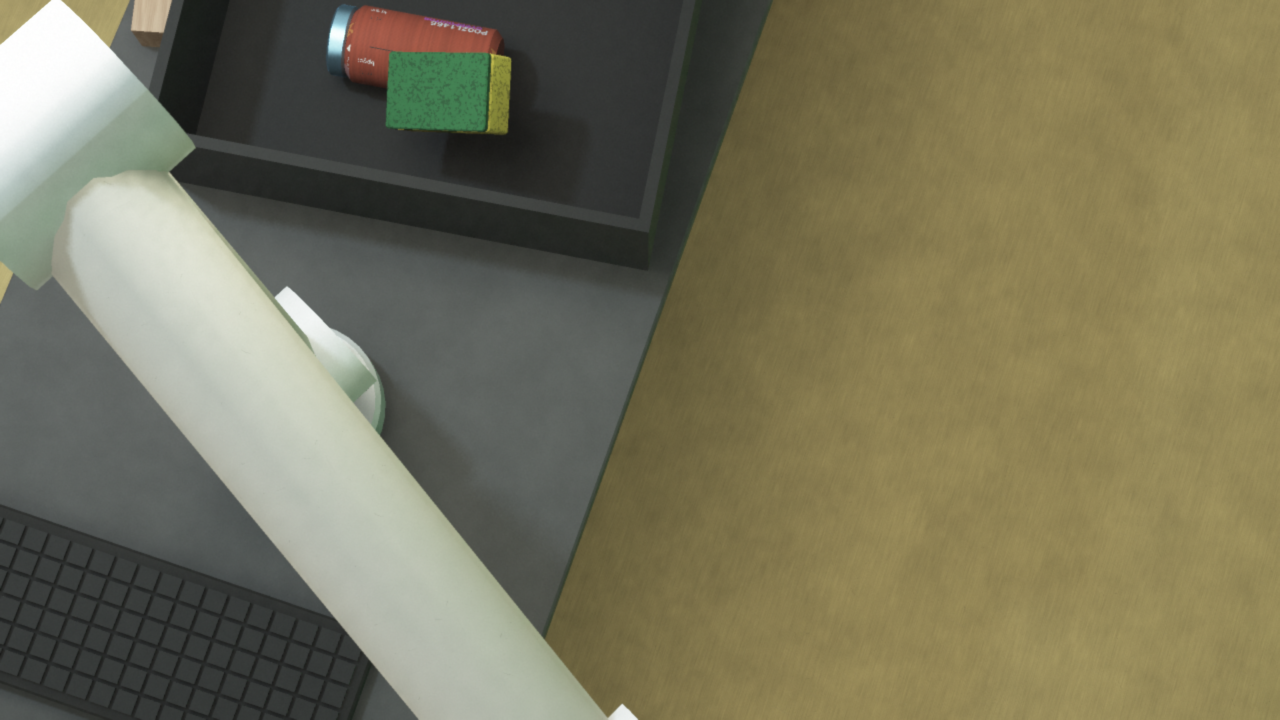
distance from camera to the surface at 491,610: 0.98 metres
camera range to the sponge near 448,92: 1.49 metres
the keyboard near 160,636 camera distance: 1.50 metres
